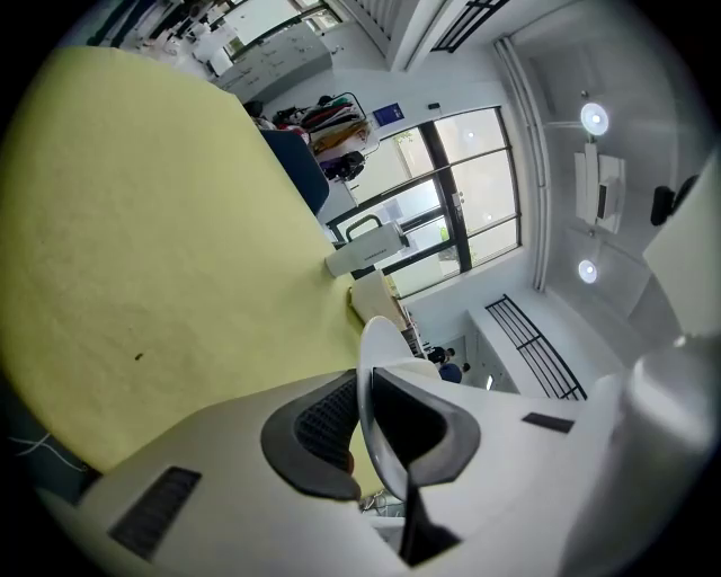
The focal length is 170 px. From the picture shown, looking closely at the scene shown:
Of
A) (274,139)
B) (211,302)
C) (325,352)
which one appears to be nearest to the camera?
(211,302)

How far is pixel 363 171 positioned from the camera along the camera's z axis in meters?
2.796

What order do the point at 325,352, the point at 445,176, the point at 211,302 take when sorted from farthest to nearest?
the point at 445,176, the point at 325,352, the point at 211,302

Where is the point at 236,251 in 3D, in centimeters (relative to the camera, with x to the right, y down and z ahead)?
(-17.8, -4.9, 20.5)

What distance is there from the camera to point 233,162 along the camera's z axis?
24.7cm

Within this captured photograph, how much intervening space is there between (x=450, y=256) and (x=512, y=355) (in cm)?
275.5

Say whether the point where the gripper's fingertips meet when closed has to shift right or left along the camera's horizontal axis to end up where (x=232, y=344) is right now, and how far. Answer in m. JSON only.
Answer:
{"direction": "left", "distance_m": 0.147}

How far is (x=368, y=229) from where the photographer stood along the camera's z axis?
11.276ft

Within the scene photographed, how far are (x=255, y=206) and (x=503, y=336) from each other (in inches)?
196.86

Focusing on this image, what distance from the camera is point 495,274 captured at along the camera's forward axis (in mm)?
3833

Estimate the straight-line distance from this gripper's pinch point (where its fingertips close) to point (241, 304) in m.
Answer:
0.177

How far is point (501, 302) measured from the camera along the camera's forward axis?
13.622ft

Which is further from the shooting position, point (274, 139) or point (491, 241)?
point (491, 241)

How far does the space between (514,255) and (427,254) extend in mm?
2487

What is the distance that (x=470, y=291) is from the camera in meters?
4.057

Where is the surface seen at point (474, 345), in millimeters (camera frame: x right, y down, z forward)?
(3627, 1906, 4802)

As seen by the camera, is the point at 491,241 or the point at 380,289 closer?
the point at 380,289

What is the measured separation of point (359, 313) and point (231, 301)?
1.281 feet

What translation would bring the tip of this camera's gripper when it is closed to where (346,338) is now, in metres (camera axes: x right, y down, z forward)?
(-0.049, 0.076, 0.304)

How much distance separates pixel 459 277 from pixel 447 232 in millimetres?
1207

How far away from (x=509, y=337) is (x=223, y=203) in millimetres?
5214

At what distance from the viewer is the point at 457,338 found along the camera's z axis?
16.572 ft

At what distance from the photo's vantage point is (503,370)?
9.957ft

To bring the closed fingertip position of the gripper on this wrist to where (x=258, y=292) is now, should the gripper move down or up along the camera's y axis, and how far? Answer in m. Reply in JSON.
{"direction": "up", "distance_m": 0.045}

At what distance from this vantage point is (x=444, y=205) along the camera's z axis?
3.163 meters

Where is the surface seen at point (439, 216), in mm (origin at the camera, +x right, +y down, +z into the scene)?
(1635, -1487, 3302)

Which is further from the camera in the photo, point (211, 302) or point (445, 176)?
point (445, 176)
